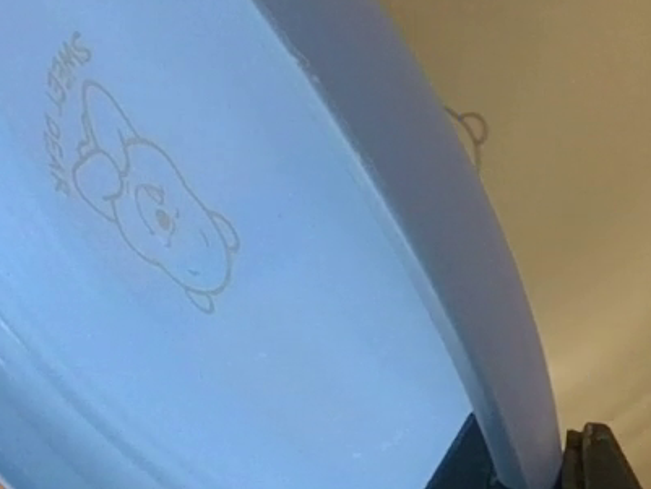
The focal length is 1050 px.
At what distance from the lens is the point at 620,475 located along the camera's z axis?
11.1 cm

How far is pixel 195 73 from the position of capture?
146 millimetres

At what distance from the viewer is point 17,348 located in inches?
8.81

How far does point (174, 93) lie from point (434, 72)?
110 mm

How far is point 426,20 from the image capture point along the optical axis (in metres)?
0.248

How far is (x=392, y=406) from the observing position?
0.156m

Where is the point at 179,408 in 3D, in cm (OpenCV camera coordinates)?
(-2.6, 3.1, 20.5)

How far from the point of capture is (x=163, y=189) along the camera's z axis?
0.172 meters

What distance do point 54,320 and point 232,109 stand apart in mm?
86

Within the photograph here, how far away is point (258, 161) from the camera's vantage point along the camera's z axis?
14.9 centimetres

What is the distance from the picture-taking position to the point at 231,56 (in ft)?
0.448

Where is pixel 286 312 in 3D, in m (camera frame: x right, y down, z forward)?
(-0.005, 0.011, 0.166)

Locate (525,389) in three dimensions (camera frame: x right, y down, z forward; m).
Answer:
(0.021, 0.015, 0.108)

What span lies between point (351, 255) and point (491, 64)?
0.111 m

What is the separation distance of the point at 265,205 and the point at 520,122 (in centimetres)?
10.4

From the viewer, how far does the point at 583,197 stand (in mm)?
235
